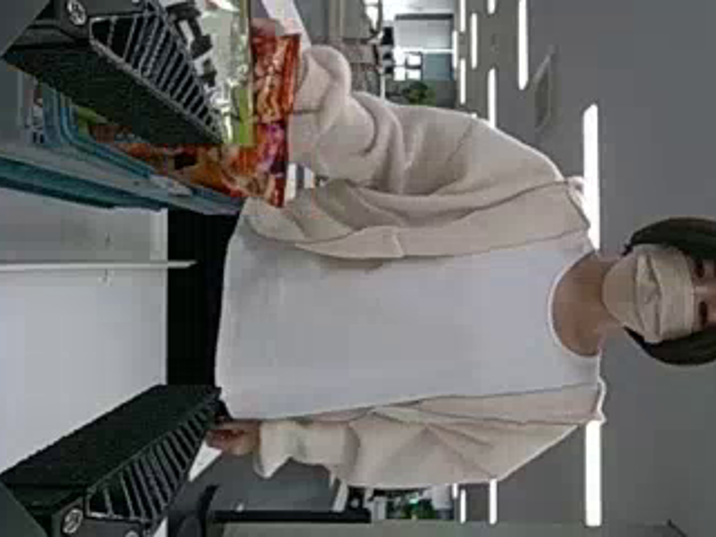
Prompt: Work out how far the spot at <703, 39> is from the camera's viewpoint. I need it in cm. Number only.
Response: 252.0

Prompt: The spot at <683, 278> is how far from the camera? I need it in cm. Number only.
Response: 62.9

Prompt: I want the one farther from the camera, the spot at <663, 63> or the spot at <285, 77>.
Response: spot at <663, 63>

